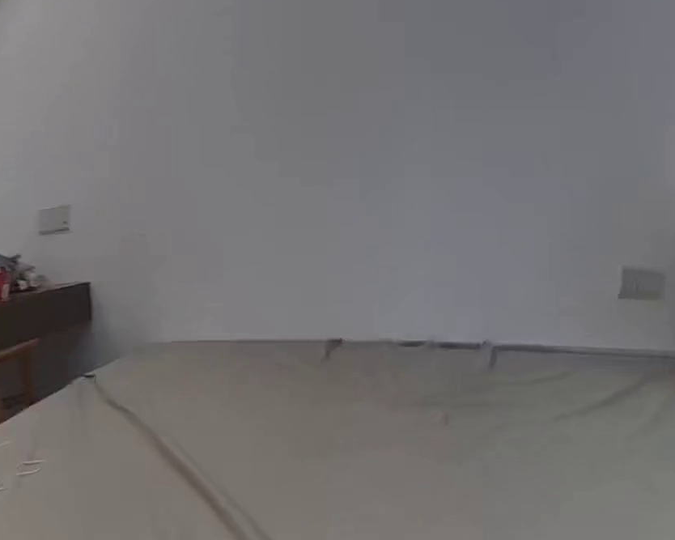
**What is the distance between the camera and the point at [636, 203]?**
1.330 metres

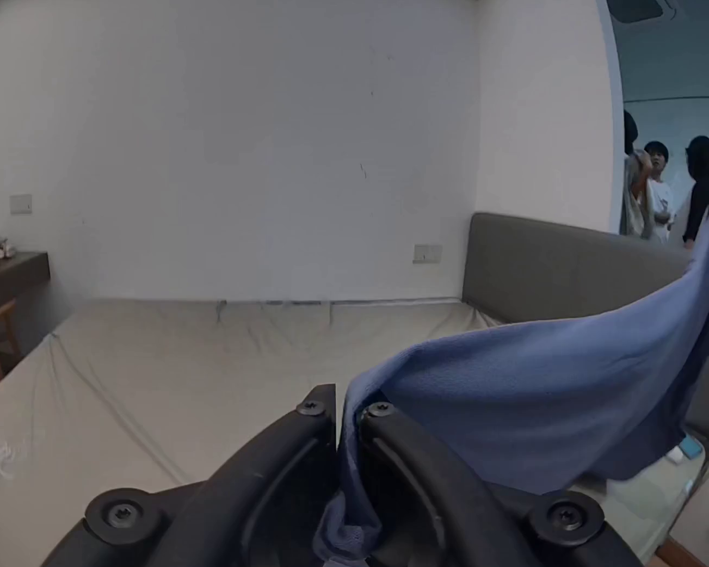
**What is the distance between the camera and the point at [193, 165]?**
1.160 metres

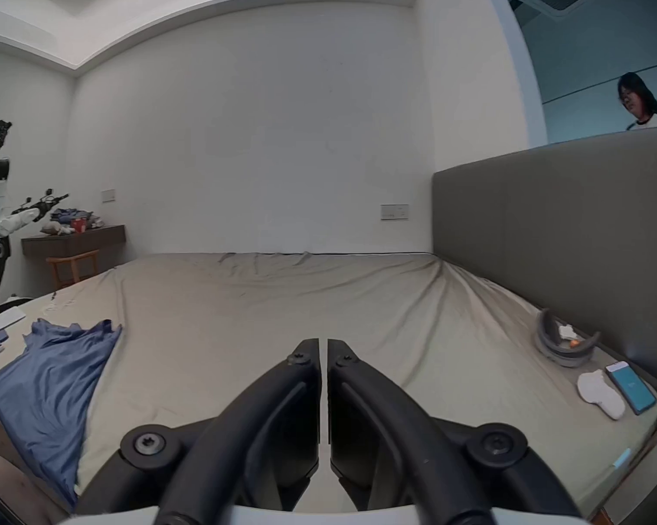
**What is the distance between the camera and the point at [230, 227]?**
1.478 metres

